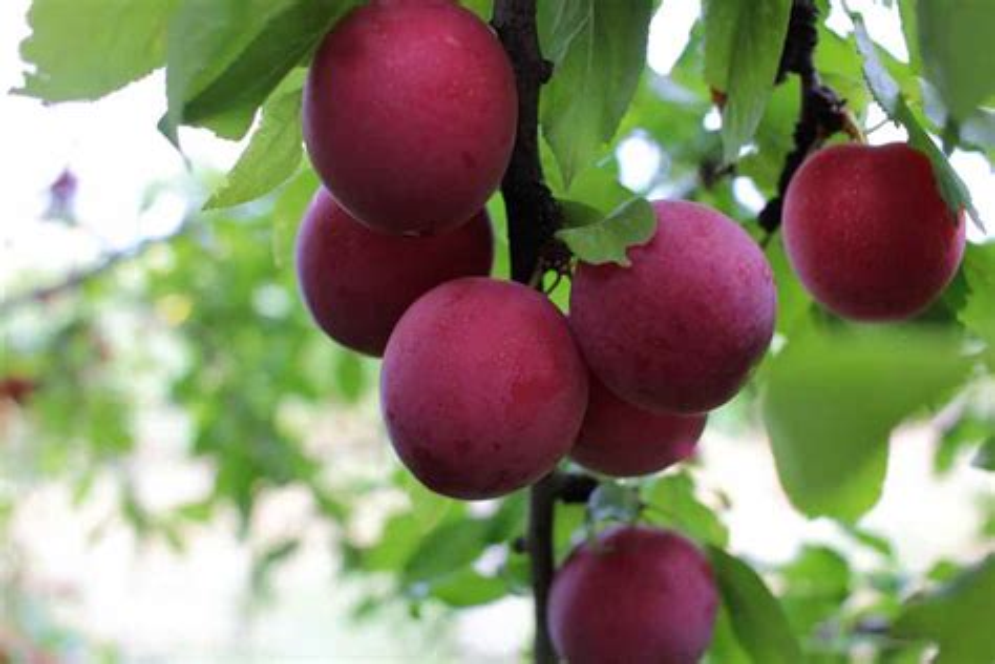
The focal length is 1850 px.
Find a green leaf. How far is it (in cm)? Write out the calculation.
Position in the image: (912, 125)
Edge pixels: (851, 15), (981, 227)
Apparent span = sqrt((981 - 851)**2 + (227 - 15)**2) = 249 px
Actual span ~ 5.3 cm
Depth = focal length * actual span / apparent span = 1850 * 5.3 / 249 = 39.4 cm
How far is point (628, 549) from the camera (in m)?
0.48
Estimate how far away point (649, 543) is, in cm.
48.4
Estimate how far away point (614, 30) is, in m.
0.39
